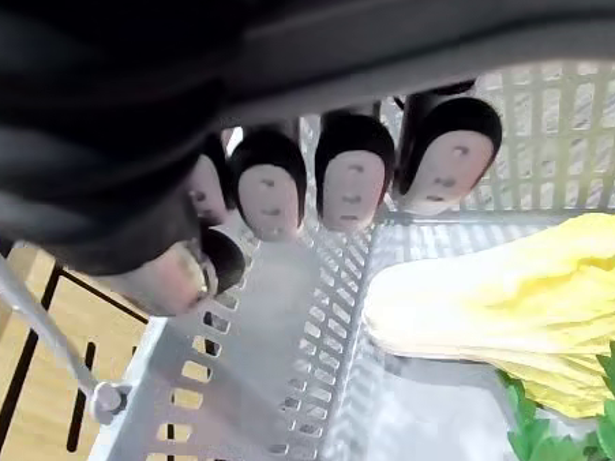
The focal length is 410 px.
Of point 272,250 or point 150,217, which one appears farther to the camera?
point 272,250

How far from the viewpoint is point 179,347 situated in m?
0.158

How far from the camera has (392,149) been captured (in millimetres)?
92

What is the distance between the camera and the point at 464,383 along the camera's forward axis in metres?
0.258

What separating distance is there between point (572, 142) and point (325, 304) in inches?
6.75

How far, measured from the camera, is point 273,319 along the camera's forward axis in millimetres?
222

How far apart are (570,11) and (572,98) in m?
0.206

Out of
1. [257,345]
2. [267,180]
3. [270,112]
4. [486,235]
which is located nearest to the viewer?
[270,112]

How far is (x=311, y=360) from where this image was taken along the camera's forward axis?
0.842 ft

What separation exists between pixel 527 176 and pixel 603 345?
0.351ft

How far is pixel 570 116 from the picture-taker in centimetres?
23.5

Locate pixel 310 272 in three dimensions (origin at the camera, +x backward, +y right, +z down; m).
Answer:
(-0.259, 0.001, 0.026)

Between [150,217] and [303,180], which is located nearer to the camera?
[150,217]

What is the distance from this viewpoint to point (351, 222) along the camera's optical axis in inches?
4.24

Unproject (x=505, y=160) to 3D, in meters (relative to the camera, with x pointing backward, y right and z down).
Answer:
(-0.264, 0.120, -0.043)

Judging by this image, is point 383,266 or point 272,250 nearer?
point 272,250

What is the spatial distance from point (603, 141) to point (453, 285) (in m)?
0.112

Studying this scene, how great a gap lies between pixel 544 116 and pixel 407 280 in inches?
4.77

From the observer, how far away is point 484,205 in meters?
0.303

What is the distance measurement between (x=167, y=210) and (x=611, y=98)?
0.241 meters

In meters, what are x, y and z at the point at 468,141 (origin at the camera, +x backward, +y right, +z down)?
(-0.086, 0.032, -0.018)

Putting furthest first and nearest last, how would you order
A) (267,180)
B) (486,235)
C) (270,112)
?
1. (486,235)
2. (267,180)
3. (270,112)

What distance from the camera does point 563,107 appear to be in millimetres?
232
